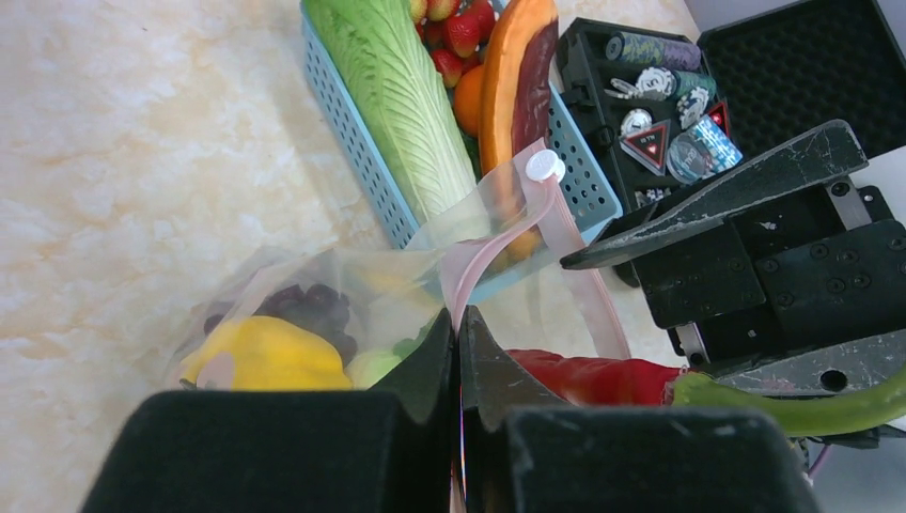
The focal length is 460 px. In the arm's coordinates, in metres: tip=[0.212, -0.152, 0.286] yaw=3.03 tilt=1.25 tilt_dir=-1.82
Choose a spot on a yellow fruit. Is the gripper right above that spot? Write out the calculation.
Yellow fruit: at (272, 358)
Where the gripper would land: (339, 384)
Gap right in the picture ≈ -0.055 m
Gap up in the picture ≈ 0.000 m
Picture right, in the arm's axes = (cos(yaw), sin(yaw)) = (cos(3.03), sin(3.03)) = (-0.994, 0.111)
Picture up, in the arm's axes = (-sin(yaw), cos(yaw)) = (-0.111, -0.994)
Move = gap right * picture right + gap up * picture up = -0.055 * (-0.994, 0.111) + 0.000 * (-0.111, -0.994) = (0.055, -0.006) m
Goal = tip + move = (0.212, -0.152) + (0.055, -0.006) = (0.267, -0.158) m
Length of the move = sqrt(0.055^2 + (-0.006)^2) = 0.055 m
Lined up (within 0.02 m)? 0.055 >= 0.02, so no
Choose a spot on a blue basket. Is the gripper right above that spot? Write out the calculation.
Blue basket: at (363, 160)
Where the gripper would land: (339, 384)
Gap right in the picture ≈ -0.003 m
Gap up in the picture ≈ 0.187 m
Picture right, in the arm's axes = (cos(yaw), sin(yaw)) = (cos(3.03), sin(3.03)) = (-0.994, 0.111)
Picture up, in the arm's axes = (-sin(yaw), cos(yaw)) = (-0.111, -0.994)
Move = gap right * picture right + gap up * picture up = -0.003 * (-0.994, 0.111) + 0.187 * (-0.111, -0.994) = (-0.018, -0.186) m
Goal = tip + move = (0.212, -0.152) + (-0.018, -0.186) = (0.194, -0.338) m
Length of the move = sqrt((-0.018)^2 + (-0.186)^2) = 0.187 m
Lined up (within 0.02 m)? 0.187 >= 0.02, so no
